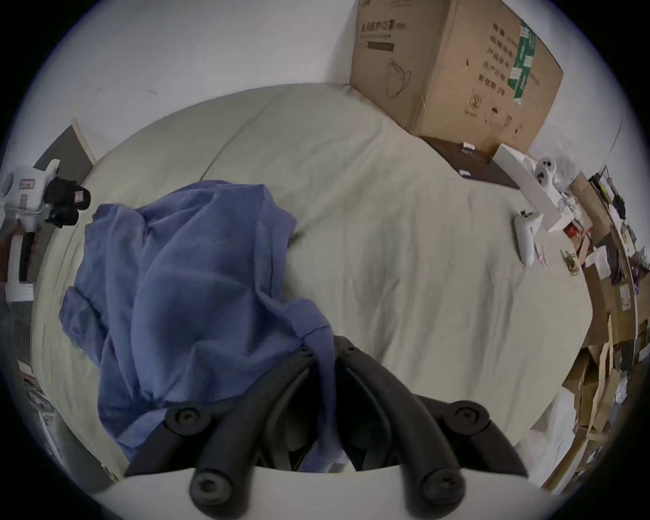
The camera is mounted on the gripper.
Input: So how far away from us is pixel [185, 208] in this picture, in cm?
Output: Looks like 18.4 centimetres.
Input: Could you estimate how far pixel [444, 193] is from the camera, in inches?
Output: 9.8 inches, roughly.
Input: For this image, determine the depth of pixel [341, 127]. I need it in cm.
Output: Approximately 33.1 centimetres.
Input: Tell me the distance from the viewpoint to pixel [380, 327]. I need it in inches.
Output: Looks like 6.0 inches.
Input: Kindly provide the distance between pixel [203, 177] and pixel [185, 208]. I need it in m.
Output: I get 0.091 metres.
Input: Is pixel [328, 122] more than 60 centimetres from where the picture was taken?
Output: No.
